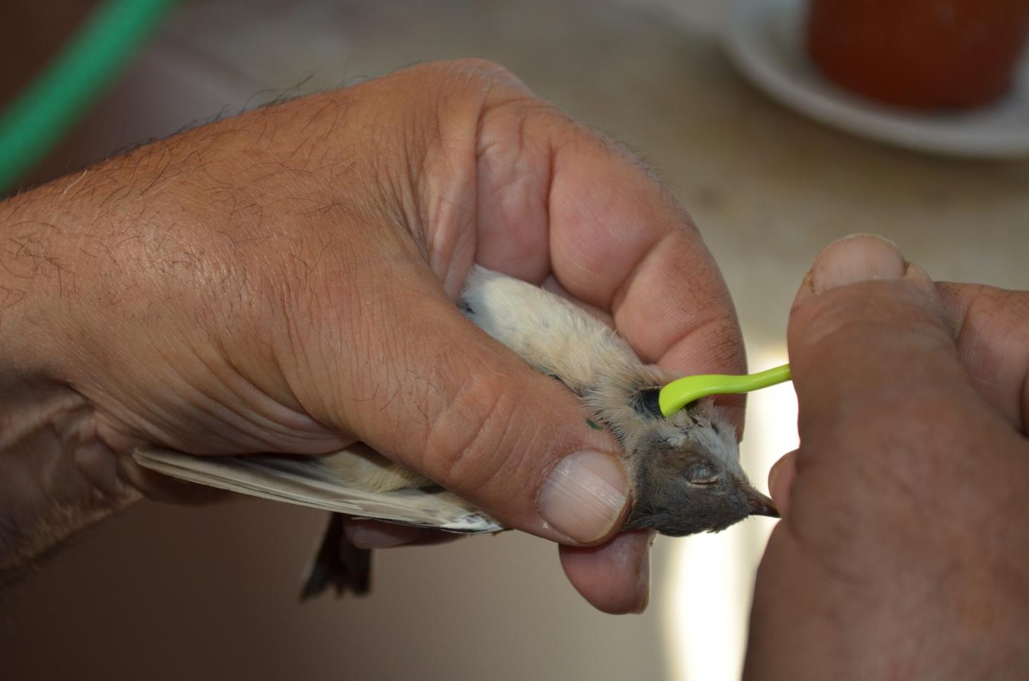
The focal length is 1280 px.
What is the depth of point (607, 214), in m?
0.254
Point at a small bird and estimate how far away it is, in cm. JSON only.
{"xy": [612, 401], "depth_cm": 23.0}
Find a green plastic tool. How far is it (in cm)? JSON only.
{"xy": [715, 387], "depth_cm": 21.7}
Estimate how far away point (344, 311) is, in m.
0.204
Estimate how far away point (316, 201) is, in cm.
21.4
